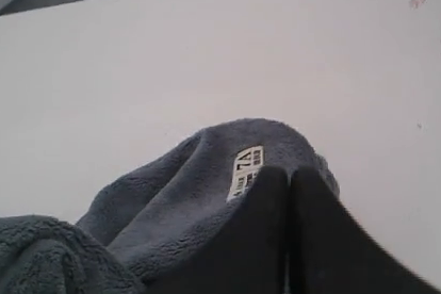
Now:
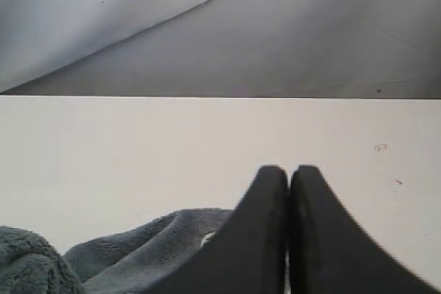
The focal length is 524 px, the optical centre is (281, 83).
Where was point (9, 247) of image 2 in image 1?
[6, 247]
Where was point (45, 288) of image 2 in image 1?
[61, 281]
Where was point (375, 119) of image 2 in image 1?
out of view
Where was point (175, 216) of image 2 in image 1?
[200, 138]
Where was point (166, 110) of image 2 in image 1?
[171, 1]
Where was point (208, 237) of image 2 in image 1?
[240, 154]
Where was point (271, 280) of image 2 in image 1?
on the gripper
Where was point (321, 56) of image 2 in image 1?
out of view
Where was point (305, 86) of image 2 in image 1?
out of view
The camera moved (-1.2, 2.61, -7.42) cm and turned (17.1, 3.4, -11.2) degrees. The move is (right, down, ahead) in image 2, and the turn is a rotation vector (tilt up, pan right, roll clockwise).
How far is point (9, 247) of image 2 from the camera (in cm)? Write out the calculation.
Same point in image 1: (6, 247)
Lens distortion: small
Corrected for the turn = (6, 247) rotated by (-17.1, -3.4, 11.2) degrees = (-127, 377)
Shift in x = -127 - 9 = -136 px
Pixels from centre = -127 - 281 = -408 px
Depth = (focal length * move right - pixels from centre * move ahead) / shift = (524 * (-1.2) - (-408) * (-7.42)) / (-136) = (-628.8 - 3027.36) / (-136) = -3656.16 / (-136) = 26.9 cm
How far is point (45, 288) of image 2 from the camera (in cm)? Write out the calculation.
Same point in image 1: (61, 281)
Lens distortion: small
Corrected for the turn = (61, 281) rotated by (-17.1, -3.4, 11.2) degrees = (-77, 434)
Shift in y = 434 - 288 = 146 px
Pixels from centre = 434 - 83 = 351 px
Depth = (focal length * move down - pixels from centre * move ahead) / shift = (524 * 2.61 - 351 * (-7.42)) / 146 = (1367.64 - (-2604.42)) / 146 = 3972.06 / 146 = 27.2 cm
